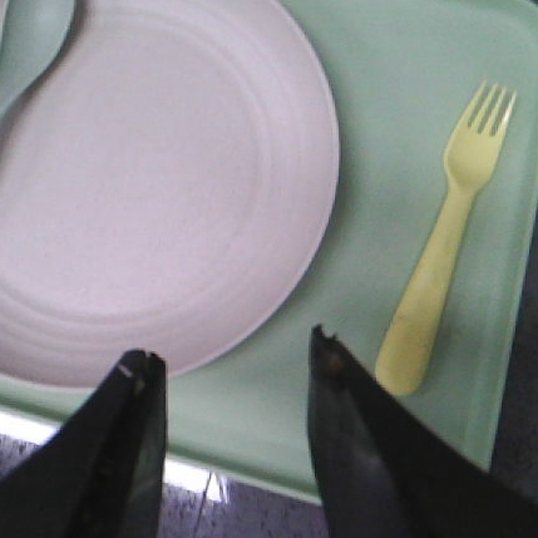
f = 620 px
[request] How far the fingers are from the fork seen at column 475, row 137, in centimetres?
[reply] Distance is 23.7cm.
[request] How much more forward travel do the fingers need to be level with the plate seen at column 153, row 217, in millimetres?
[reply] It's 189mm.
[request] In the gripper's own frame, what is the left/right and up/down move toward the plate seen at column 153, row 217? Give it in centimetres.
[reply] Go 3.9cm left and 3.4cm down.
